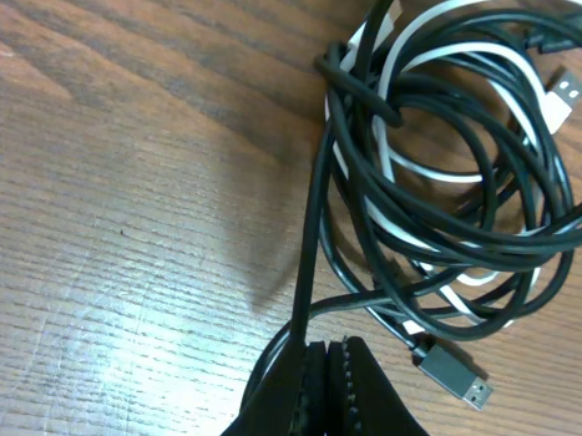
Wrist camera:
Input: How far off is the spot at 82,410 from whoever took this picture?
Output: 6.5 in
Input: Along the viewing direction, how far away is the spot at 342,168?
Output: 5.9 in
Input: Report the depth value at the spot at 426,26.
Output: 6.2 in
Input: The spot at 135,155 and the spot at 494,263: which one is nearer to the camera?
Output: the spot at 494,263
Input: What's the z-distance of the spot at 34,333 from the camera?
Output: 6.3 in
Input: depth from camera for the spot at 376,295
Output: 6.0 in
